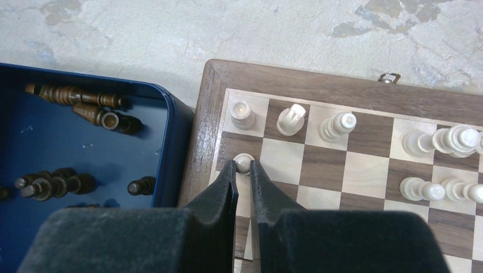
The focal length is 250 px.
Measured at the fingertips, my distance to the blue tray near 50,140 is 18.5 cm.
Relative to the end effector, the pale pawn near 418,190 falls on the right.
